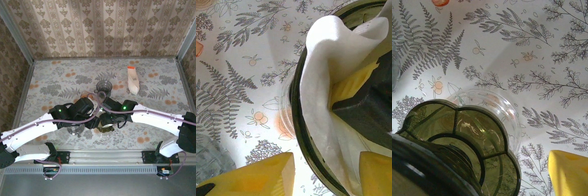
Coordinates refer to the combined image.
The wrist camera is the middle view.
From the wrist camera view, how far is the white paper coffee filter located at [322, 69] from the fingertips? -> 0.045 meters, roughly.
